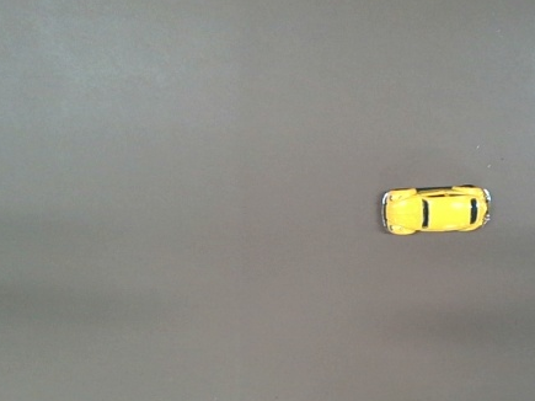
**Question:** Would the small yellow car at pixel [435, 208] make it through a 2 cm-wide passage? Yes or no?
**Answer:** no

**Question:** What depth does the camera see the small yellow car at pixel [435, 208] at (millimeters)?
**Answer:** The depth is 481 mm.

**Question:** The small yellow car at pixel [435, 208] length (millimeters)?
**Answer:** Roughly 110 mm at its longest.

